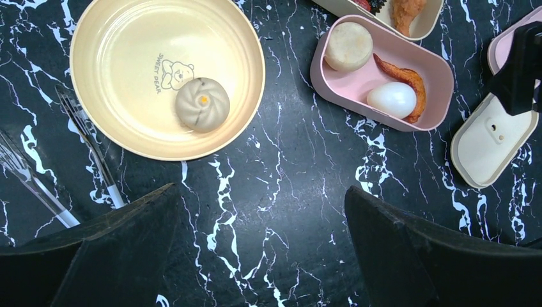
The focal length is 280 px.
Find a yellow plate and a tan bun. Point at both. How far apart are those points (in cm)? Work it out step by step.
Yellow plate: pixel (122, 45), depth: about 29.9 cm
Tan bun: pixel (348, 47), depth: about 32.5 cm
Offset in the image plane: about 25.4 cm
Depth offset = 32.5 - 29.9 = 2.6 cm
Straight-line distance = sqrt(offset in the image plane^2 + depth offset^2) = sqrt(25.4^2 + 2.6^2) = 25.5 cm
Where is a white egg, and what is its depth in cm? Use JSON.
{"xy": [392, 100], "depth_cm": 33.7}
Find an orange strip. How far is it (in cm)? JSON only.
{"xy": [404, 78], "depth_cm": 37.1}
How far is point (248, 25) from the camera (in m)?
0.309
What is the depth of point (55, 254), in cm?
6.1
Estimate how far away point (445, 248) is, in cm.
6.7
